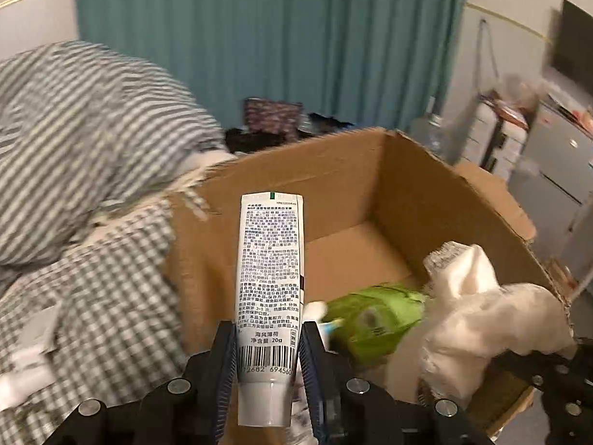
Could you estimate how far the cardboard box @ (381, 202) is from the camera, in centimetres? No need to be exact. 37 cm
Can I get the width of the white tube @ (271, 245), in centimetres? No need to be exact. 3 cm
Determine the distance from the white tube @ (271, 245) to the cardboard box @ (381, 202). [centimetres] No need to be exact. 29 cm
